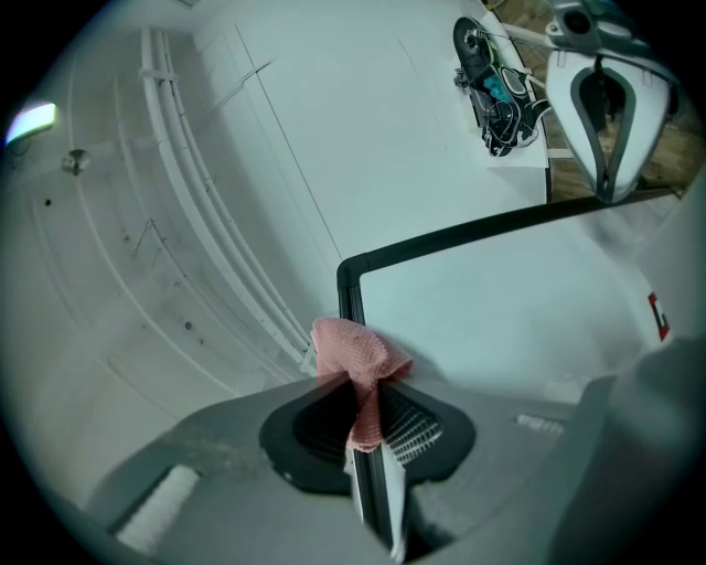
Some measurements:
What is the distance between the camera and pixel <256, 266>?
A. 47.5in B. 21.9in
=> A
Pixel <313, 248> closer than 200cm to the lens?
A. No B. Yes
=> B
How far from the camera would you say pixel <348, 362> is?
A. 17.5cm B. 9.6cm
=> B
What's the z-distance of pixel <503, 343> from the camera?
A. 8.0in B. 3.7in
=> B
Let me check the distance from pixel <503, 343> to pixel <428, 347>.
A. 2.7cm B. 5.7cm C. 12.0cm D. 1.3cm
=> B
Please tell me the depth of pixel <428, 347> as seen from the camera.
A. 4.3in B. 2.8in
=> A
